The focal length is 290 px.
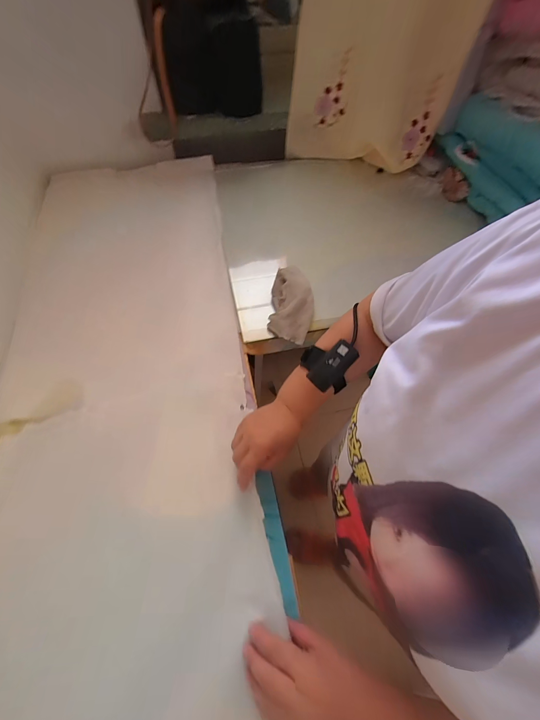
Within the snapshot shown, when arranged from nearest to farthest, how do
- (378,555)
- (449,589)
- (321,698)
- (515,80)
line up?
(449,589) → (378,555) → (321,698) → (515,80)

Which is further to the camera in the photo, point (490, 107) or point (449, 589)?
point (490, 107)

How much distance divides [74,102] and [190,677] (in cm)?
106.4

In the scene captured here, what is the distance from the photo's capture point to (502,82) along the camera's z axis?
2.095ft

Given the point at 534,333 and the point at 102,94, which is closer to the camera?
the point at 534,333

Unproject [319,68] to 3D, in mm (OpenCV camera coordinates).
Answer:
(121, -708, 700)

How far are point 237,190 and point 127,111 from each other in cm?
31.8

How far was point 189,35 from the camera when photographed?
2.113 feet

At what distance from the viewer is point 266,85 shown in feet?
2.644

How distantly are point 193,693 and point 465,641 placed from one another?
0.361 m

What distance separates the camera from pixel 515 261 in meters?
0.195

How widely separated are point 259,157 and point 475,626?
1012mm

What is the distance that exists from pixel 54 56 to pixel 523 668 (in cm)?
103.2

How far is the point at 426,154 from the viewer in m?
0.773

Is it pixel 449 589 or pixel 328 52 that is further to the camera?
pixel 328 52

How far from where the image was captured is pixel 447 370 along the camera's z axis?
0.216 meters

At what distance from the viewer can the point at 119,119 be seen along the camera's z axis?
27.01 inches

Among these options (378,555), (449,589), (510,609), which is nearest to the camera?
(510,609)

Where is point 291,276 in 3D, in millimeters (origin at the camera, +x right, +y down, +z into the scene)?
(42, -164, 569)

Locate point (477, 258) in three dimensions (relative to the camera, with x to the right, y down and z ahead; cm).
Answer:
(16.5, -8.1, 22.9)

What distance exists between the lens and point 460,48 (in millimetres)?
714

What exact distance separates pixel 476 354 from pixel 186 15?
34.20 inches

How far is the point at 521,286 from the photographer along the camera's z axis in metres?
0.186
